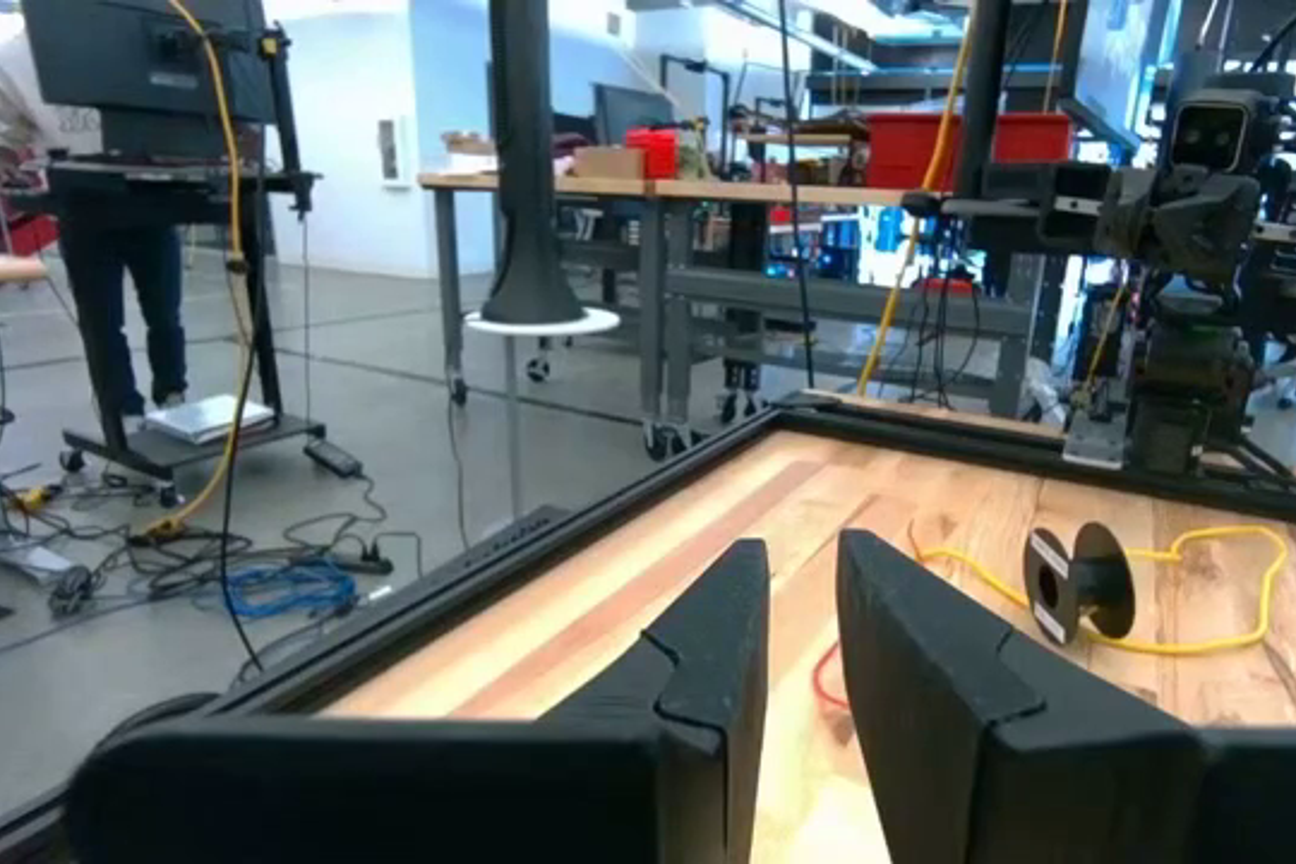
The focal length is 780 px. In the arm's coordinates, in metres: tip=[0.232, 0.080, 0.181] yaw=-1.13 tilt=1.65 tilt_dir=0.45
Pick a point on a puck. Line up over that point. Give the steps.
Puck: at (1076, 579)
Spot straight below the gripper: below the picture
Offset right in the picture ≈ 0.190 m
Offset up in the picture ≈ 0.302 m
Picture right, in the arm's axes = (cos(yaw), sin(yaw)) = (cos(-1.13), sin(-1.13)) = (0.427, -0.904)
Picture up, in the arm's axes = (-sin(yaw), cos(yaw)) = (0.904, 0.427)
Move = offset right * picture right + offset up * picture up = 0.190 * (0.427, -0.904) + 0.302 * (0.904, 0.427) = (0.354, -0.043) m
Goal = tip + move = (0.232, 0.080) + (0.354, -0.043) = (0.586, 0.037) m
Distance to move = sqrt(0.354^2 + (-0.043)^2) = 0.357 m
Lined up before moving (within 0.02 m)? 0.357 >= 0.02, so no
